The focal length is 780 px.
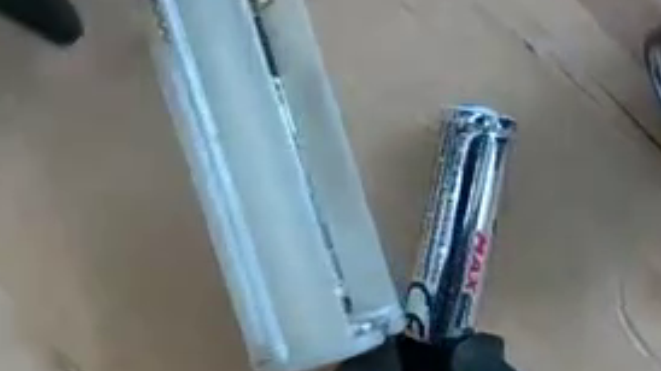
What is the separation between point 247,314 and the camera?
99 mm

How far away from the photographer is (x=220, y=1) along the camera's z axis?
99mm

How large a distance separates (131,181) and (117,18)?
0.078 feet

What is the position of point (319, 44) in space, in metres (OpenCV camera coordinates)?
(-0.001, -0.020, 0.113)

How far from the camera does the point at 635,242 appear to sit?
10.8cm

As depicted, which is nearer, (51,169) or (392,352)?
(392,352)

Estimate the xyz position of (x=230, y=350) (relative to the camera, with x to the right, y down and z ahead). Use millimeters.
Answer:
(-15, 24, 115)

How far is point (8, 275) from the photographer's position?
0.391ft

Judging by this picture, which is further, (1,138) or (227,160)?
(1,138)

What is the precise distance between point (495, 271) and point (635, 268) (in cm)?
2.0

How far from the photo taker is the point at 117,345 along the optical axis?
0.117m

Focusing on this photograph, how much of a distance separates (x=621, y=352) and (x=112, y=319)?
0.244ft

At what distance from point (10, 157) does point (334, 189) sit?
0.051 m

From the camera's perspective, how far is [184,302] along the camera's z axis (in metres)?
0.116

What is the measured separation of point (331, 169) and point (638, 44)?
4.6cm

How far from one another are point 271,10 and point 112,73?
30 mm

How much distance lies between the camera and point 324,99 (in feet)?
0.335

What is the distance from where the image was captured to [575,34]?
0.109m

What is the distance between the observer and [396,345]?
0.333ft

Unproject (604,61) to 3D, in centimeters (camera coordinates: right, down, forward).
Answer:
(3.8, -1.7, 10.8)
